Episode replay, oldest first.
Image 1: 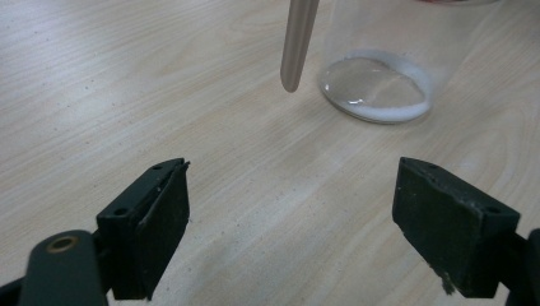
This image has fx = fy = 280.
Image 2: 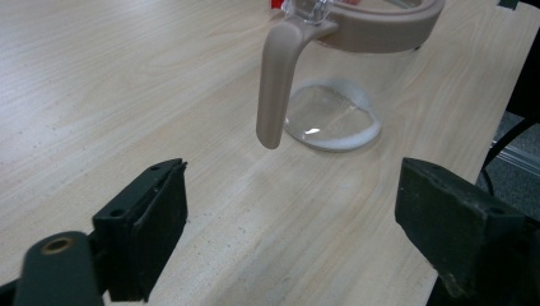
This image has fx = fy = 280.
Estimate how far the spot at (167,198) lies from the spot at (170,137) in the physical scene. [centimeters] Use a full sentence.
As the crow flies, the spot at (170,137) to the spot at (167,198) is 11.8 cm.

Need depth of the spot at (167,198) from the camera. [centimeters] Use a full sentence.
The camera depth at the spot at (167,198) is 8.2 cm.

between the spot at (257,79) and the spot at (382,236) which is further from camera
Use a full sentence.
Depth comparison of the spot at (257,79) and the spot at (382,236): the farther is the spot at (257,79).

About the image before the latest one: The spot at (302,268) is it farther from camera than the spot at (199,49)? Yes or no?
no

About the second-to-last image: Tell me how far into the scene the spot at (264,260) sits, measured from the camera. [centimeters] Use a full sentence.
From where the picture was taken, the spot at (264,260) is about 12.3 cm away.

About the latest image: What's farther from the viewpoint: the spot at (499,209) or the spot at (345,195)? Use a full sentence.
Between the spot at (499,209) and the spot at (345,195), the more distant from the lens is the spot at (345,195).

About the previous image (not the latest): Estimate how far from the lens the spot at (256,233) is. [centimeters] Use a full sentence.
The spot at (256,233) has a depth from the camera of 13.0 cm.

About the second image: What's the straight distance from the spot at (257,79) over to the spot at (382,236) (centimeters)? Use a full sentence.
Measured in 3D, the distance from the spot at (257,79) to the spot at (382,236) is 15.5 cm.

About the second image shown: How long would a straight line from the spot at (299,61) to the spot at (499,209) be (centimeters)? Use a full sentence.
The spot at (499,209) lies at a distance from the spot at (299,61) of about 22.5 cm.

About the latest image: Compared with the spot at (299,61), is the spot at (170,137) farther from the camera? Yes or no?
no

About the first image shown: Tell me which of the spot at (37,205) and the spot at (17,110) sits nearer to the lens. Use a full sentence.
Comparing the spot at (37,205) and the spot at (17,110), the smaller distance from the camera belongs to the spot at (37,205).

